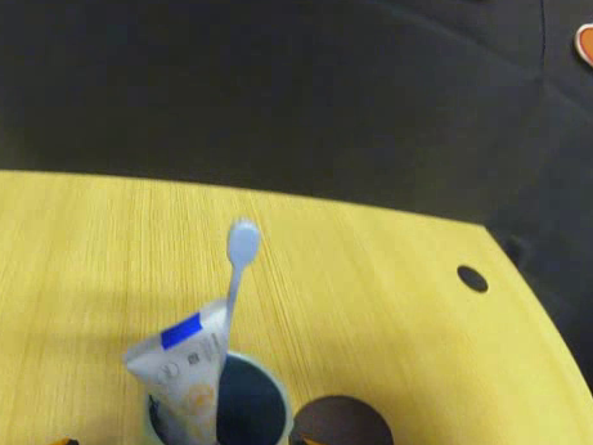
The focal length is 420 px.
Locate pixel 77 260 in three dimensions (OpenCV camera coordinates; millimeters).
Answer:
(-214, 40, 363)

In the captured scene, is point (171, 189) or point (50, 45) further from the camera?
point (171, 189)

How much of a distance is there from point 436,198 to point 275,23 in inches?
14.83

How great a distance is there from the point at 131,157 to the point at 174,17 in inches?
7.63

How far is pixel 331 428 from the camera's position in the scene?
0.298m

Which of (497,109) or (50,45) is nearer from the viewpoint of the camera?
(50,45)

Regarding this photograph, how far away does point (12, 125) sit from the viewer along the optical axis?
364 millimetres

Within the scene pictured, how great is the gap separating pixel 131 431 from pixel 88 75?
0.378 meters

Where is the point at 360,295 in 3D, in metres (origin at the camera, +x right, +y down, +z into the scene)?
(0.074, 0.089, 0.453)

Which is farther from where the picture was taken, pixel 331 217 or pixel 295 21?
pixel 331 217

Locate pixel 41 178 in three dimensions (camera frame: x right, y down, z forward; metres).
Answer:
(-0.306, -0.071, 0.433)

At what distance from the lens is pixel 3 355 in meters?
0.243

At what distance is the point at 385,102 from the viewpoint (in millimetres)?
482

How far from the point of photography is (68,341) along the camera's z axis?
28.4cm

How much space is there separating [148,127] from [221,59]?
11.9 centimetres

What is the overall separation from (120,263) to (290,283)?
0.574 feet

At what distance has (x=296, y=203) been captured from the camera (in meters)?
0.544

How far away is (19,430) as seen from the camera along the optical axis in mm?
198

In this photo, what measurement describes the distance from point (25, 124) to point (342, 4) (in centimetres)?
37.0

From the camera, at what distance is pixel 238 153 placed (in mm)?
484

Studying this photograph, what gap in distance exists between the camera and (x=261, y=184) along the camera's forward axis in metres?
0.526
